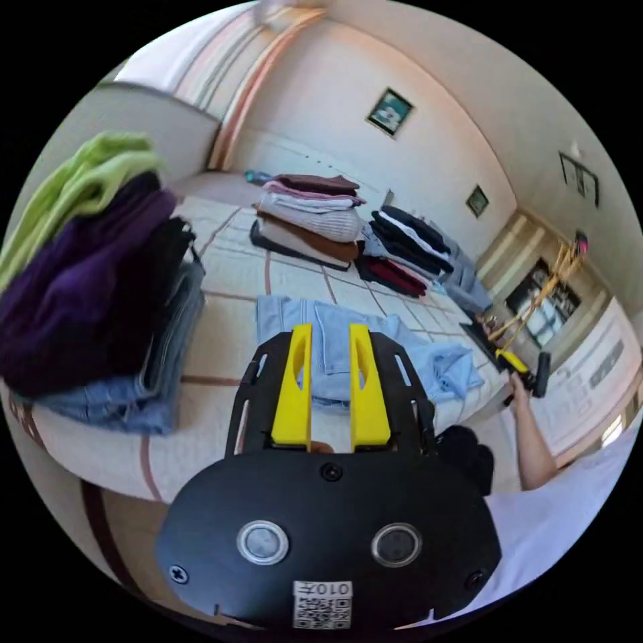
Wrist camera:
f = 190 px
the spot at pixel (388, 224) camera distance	0.727 m.
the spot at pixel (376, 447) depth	0.060 m.
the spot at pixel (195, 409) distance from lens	0.234 m.
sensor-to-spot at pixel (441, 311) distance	1.073 m.
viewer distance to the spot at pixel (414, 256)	0.752 m.
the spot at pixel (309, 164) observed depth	1.855 m.
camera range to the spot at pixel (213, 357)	0.309 m.
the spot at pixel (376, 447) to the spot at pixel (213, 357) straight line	0.333 m.
